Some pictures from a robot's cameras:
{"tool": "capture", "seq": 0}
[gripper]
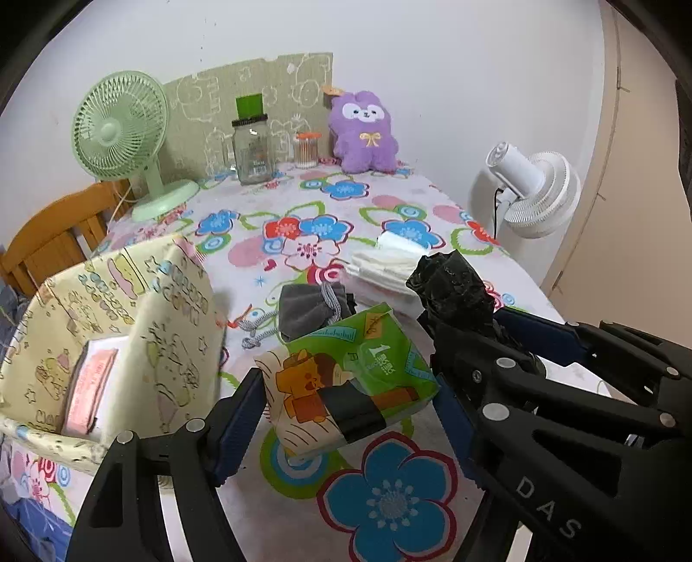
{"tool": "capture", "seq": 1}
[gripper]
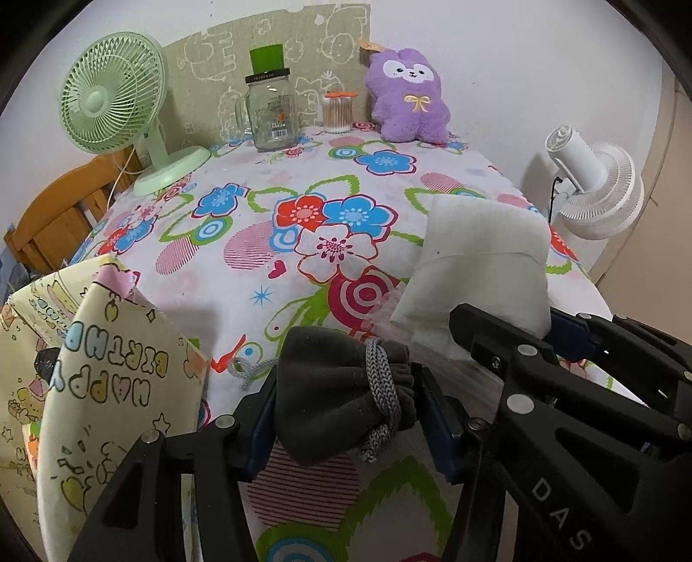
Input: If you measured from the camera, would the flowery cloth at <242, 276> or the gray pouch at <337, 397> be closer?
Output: gray pouch
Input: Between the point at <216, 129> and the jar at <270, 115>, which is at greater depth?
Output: point at <216, 129>
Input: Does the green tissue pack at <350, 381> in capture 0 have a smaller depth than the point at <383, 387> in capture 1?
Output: no
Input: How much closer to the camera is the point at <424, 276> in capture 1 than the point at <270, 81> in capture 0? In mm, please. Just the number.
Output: 303
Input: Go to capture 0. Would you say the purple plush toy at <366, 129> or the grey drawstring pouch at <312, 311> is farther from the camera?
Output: purple plush toy
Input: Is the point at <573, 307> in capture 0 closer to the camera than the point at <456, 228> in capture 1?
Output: no
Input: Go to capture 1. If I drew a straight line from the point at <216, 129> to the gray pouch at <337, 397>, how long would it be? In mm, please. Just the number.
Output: 601
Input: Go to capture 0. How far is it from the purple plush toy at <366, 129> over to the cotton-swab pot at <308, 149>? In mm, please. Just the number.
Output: 131
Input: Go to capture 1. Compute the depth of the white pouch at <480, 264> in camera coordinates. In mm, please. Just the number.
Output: 110
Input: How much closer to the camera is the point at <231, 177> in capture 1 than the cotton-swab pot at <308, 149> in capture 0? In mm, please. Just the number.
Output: 179
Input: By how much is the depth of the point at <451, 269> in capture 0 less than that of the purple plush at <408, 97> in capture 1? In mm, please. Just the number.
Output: 213
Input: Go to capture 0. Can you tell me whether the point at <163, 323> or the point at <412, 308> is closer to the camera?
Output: point at <163, 323>
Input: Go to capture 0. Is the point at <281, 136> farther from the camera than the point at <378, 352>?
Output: yes
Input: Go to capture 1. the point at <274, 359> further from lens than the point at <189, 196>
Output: no
